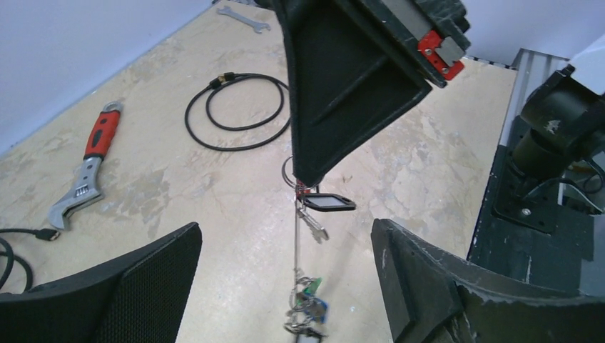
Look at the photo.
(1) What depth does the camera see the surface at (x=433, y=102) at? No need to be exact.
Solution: That's 21 in.
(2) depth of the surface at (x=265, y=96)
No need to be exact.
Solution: Estimated at 22 in.
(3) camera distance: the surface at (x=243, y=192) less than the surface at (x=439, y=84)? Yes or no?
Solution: No
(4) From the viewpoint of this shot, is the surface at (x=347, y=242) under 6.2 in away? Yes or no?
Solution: No
